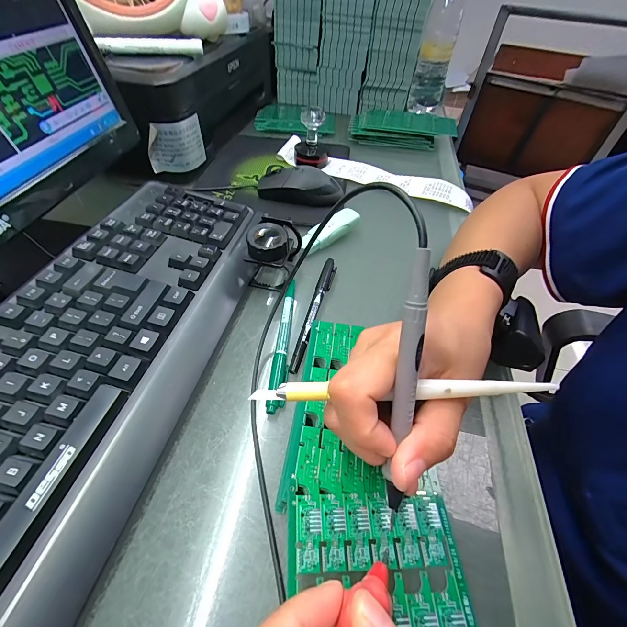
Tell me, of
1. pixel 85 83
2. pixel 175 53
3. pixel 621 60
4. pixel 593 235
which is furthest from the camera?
pixel 621 60

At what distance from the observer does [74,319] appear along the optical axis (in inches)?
9.23

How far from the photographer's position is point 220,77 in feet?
1.52

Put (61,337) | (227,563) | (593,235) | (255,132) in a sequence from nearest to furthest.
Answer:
(227,563)
(61,337)
(593,235)
(255,132)

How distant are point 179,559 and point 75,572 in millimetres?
51

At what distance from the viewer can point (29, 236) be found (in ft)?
1.08

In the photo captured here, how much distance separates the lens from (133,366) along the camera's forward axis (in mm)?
220

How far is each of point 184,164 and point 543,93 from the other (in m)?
1.53

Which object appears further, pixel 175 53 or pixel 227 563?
pixel 175 53

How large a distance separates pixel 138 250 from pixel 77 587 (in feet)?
0.79

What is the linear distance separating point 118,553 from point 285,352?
0.519 ft

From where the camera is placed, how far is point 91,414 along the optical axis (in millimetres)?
197

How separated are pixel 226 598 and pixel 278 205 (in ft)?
1.27

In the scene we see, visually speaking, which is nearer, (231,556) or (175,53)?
(231,556)

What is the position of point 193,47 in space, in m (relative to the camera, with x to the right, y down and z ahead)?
(-0.156, -0.346, 0.405)

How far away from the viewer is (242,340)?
27.5 cm

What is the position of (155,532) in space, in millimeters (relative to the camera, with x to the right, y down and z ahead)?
(-93, 129, 184)

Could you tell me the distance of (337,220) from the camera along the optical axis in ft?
1.20

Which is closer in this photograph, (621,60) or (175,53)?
(175,53)

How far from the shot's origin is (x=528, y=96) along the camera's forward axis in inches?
50.68

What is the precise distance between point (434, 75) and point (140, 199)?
59.6 cm

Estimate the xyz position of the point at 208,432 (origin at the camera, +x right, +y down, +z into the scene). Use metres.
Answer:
(-0.075, 0.085, 0.222)

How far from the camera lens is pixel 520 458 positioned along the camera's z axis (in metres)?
0.22
